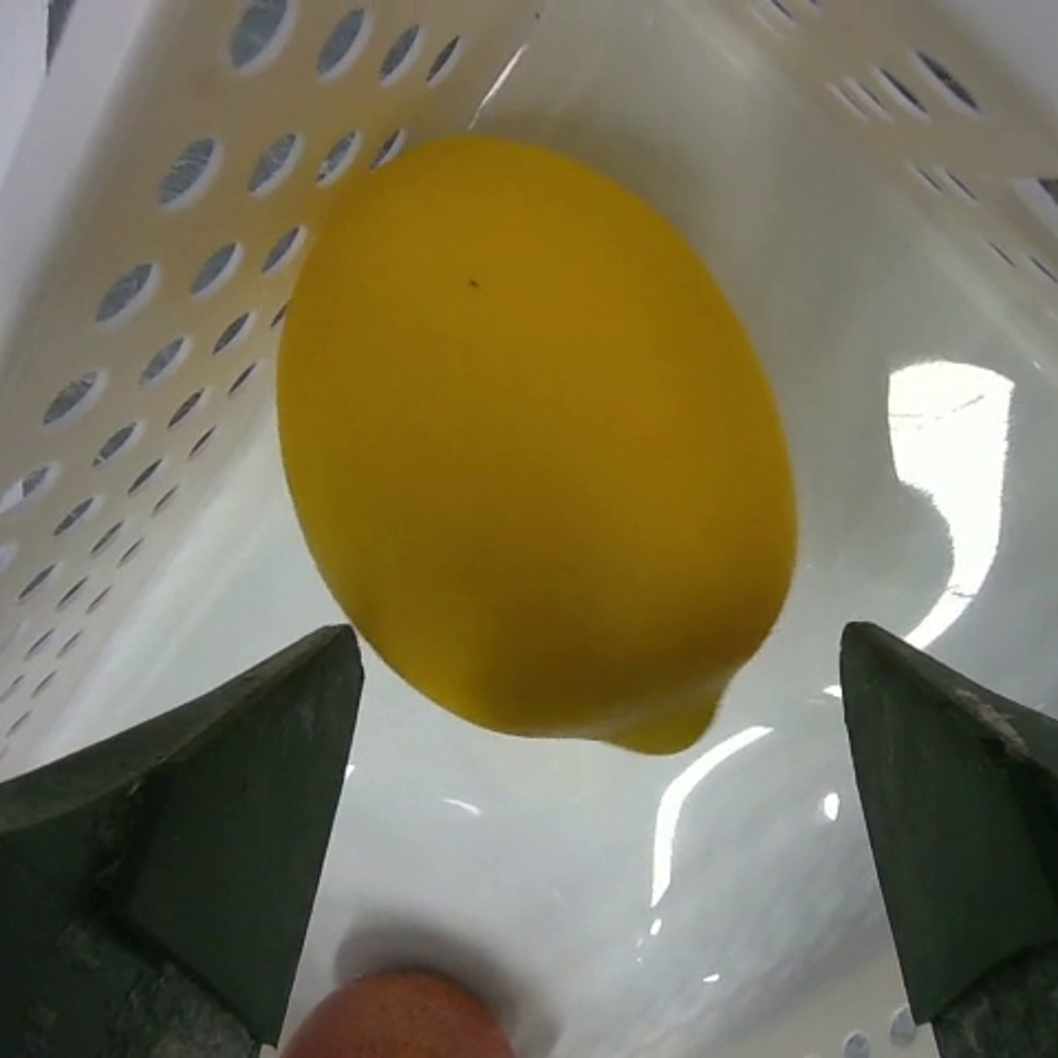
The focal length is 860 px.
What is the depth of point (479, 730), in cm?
19.6
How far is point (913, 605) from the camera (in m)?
0.165
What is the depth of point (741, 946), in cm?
21.7
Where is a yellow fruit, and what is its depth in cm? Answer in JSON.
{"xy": [534, 446], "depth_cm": 11.1}
